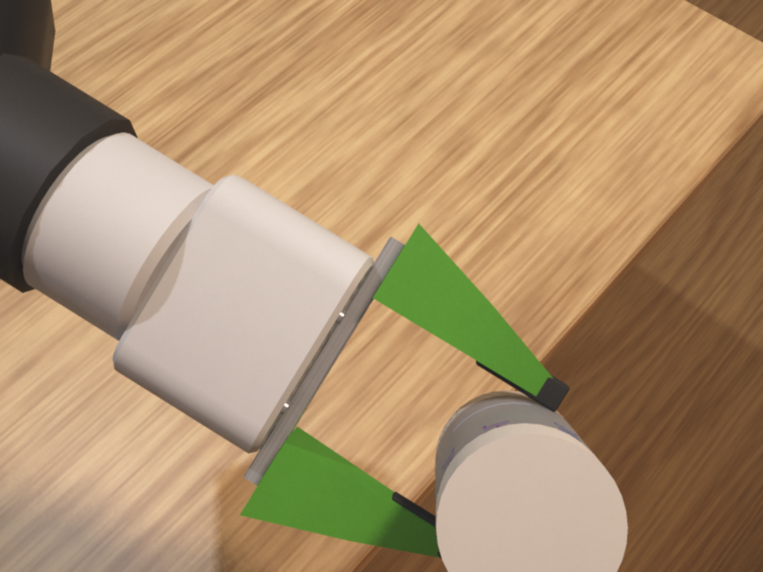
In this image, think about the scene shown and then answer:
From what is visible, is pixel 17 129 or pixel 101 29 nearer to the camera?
pixel 17 129

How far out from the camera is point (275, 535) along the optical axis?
1.759ft

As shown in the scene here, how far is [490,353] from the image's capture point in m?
0.292

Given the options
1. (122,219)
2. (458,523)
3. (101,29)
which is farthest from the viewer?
(101,29)

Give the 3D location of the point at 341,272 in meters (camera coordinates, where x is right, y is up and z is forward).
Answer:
(-0.013, 0.004, 0.281)

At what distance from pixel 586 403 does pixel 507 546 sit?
41.15 inches

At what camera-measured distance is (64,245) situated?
0.276 metres

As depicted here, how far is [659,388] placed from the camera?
49.72 inches

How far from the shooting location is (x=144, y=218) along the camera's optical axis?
0.276 meters

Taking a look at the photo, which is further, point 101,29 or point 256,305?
point 101,29

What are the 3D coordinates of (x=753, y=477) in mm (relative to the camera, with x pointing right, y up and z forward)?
(494, -255, 1196)

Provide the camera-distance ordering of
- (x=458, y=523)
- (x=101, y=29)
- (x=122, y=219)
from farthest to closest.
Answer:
1. (x=101, y=29)
2. (x=122, y=219)
3. (x=458, y=523)

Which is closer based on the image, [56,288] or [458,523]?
[458,523]

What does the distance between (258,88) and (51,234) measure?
46.0 centimetres

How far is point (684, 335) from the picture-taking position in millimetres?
1303

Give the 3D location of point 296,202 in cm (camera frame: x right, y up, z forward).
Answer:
(-6.2, 6.1, 65.8)

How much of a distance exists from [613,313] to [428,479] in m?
0.836

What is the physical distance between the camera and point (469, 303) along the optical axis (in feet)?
0.949

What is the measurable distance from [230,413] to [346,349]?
1.032 feet

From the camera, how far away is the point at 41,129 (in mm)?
277

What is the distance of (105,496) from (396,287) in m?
0.339

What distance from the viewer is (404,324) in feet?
1.987
